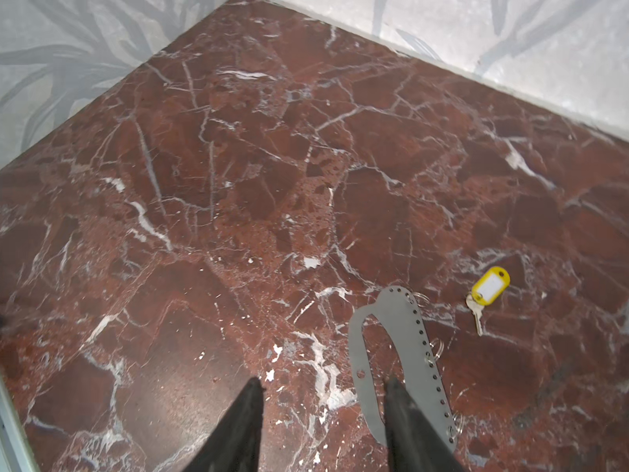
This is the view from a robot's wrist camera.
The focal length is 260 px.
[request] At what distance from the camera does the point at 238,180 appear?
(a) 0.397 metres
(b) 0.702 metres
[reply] a
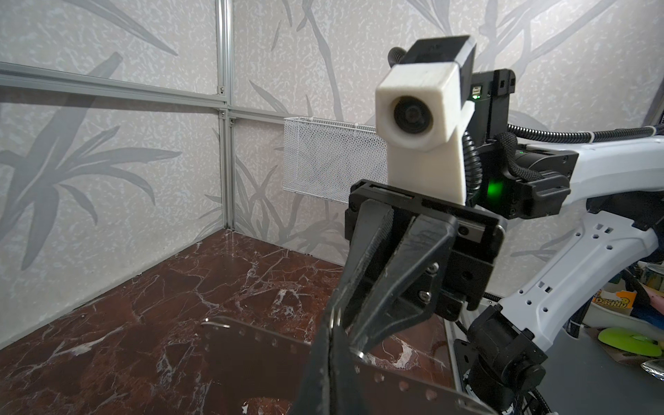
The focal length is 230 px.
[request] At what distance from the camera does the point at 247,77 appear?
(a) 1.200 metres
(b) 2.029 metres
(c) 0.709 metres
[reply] c
